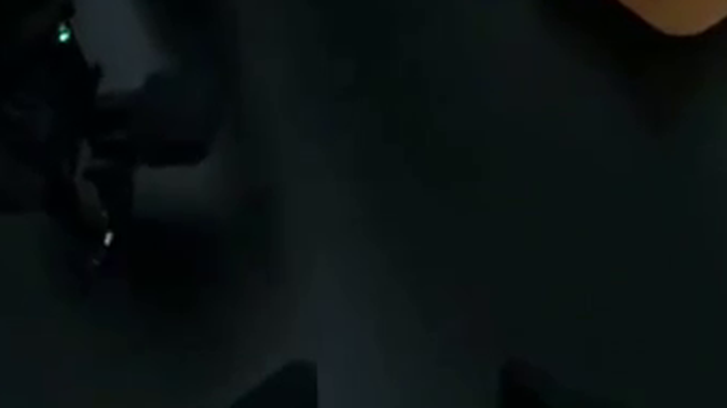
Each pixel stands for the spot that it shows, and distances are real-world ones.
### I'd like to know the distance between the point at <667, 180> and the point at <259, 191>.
24.4 centimetres

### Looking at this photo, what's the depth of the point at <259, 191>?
44.4 centimetres

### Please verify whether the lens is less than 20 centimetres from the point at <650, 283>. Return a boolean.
false

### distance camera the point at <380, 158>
44.5 centimetres

